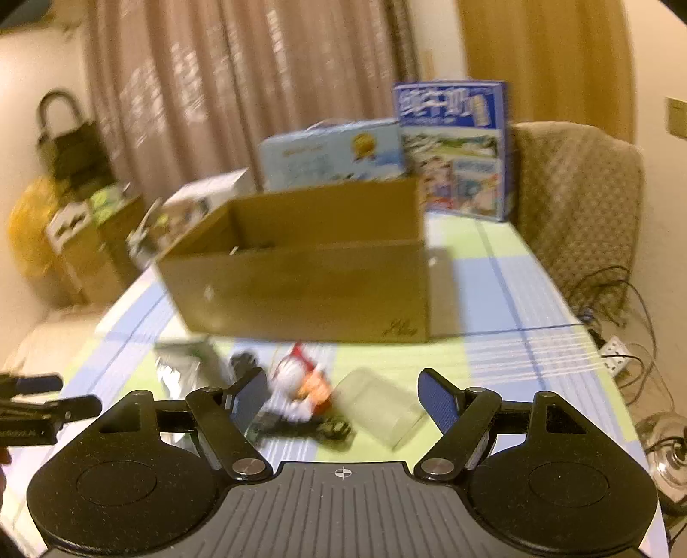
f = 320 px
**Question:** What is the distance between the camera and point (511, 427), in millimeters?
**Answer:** around 80 millimeters

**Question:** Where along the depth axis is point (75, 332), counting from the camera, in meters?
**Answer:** around 1.02 meters

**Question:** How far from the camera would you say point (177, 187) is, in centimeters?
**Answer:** around 158 centimeters

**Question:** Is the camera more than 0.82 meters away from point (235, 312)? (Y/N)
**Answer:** N

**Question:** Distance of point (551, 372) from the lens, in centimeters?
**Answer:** around 28 centimeters

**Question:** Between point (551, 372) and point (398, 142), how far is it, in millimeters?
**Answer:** around 473 millimeters

